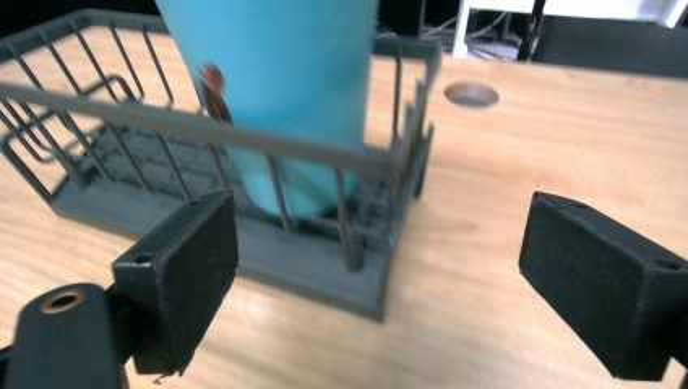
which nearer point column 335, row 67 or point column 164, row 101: point column 335, row 67
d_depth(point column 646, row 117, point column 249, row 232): 0.099 m
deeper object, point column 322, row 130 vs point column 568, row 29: point column 568, row 29
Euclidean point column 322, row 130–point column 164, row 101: 0.279 m
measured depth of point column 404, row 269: 0.201 m
